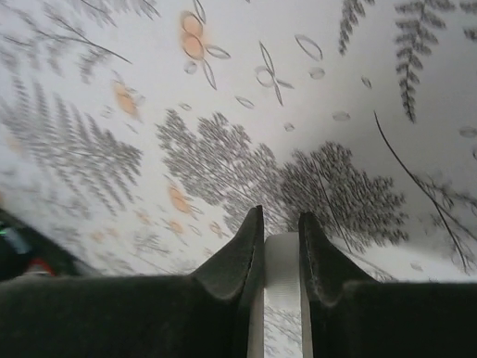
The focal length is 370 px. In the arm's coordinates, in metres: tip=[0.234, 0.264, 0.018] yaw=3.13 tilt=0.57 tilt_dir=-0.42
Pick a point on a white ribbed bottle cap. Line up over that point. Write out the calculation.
White ribbed bottle cap: pixel (281, 270)
Spot straight below the gripper: (293, 209)
Offset right in the picture: about 0.009 m, after correcting for the viewing angle (in raw pixels, the point is left of the landing spot)
Offset up in the picture: about -0.010 m
Picture right, in the arm's axes = (cos(yaw), sin(yaw)) = (cos(3.13), sin(3.13)) = (-1.000, 0.012)
Picture up, in the arm's axes = (-sin(yaw), cos(yaw)) = (-0.012, -1.000)
Move = offset right * picture right + offset up * picture up = 0.009 * (-1.000, 0.012) + (-0.010) * (-0.012, -1.000) = (-0.009, 0.010) m
Goal = tip + move = (0.234, 0.264) + (-0.009, 0.010) = (0.225, 0.274) m
Length of the move = sqrt((-0.009)^2 + 0.010^2) = 0.013 m
Lined up already (within 0.02 m)? 0.013 < 0.02, so yes
